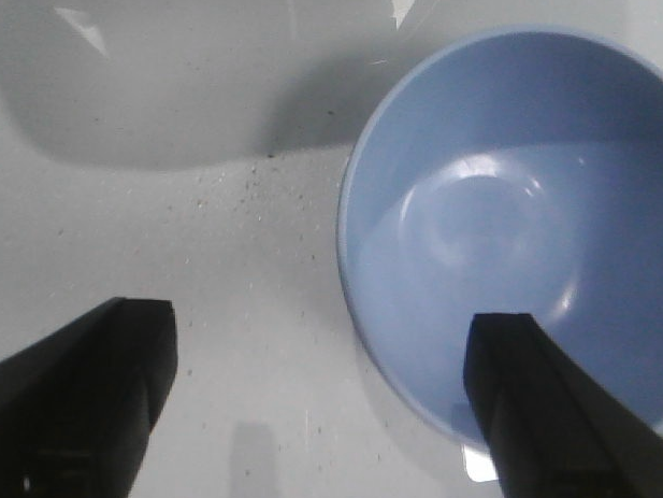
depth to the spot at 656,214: 8 in
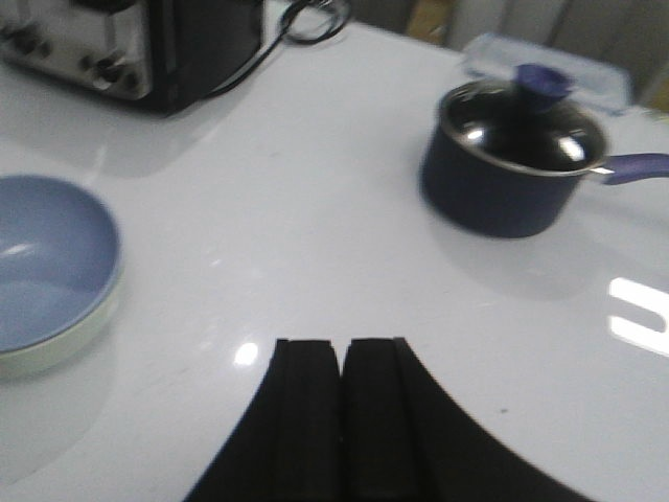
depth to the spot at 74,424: 13 in
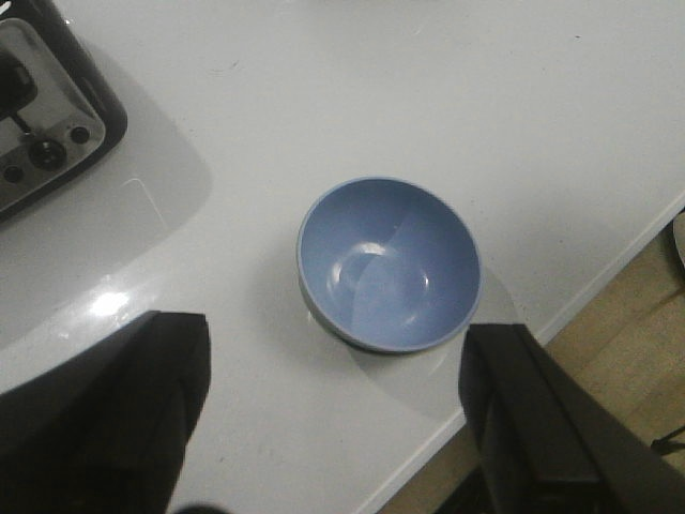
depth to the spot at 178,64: 21 in
